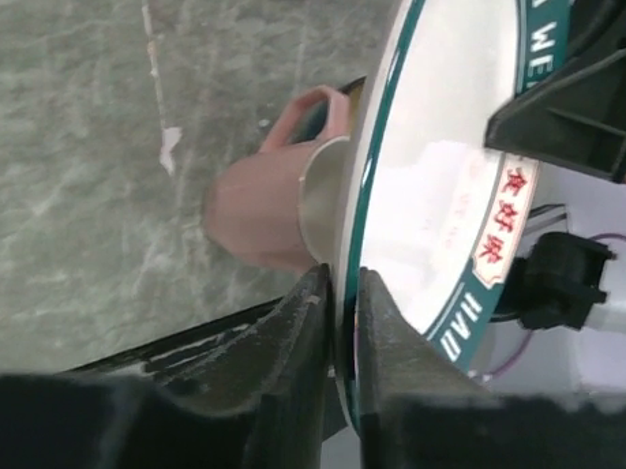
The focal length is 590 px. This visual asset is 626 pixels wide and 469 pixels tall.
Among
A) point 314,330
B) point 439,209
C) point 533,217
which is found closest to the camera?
point 314,330

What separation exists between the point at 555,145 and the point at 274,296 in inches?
10.01

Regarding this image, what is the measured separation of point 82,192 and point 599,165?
287 millimetres

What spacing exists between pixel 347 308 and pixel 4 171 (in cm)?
27.1

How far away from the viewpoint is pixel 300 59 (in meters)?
0.478

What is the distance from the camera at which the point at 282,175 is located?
0.334 m

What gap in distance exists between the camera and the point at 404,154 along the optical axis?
0.194 meters

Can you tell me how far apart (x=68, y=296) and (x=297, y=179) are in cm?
15.0

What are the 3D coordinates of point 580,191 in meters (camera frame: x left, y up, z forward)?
(-0.386, 0.062, 0.814)

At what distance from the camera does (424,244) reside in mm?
226

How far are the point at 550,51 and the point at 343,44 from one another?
0.944 ft

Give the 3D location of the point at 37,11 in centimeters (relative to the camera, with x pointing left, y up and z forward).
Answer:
(15.4, 12.6, 33.9)

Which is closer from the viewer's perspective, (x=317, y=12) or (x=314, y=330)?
(x=314, y=330)

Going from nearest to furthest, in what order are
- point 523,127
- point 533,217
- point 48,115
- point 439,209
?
point 439,209
point 523,127
point 48,115
point 533,217

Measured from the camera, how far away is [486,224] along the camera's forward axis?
0.878ft

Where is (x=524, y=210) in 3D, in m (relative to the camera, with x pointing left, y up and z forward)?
(-0.104, 0.012, 0.281)

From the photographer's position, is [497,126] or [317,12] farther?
[317,12]

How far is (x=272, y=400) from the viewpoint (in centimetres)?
7.4

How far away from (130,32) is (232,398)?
357 millimetres

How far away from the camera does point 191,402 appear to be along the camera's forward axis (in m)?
0.068

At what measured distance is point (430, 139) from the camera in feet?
0.692

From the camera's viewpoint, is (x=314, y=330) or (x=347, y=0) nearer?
(x=314, y=330)

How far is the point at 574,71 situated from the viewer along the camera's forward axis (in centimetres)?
25.4
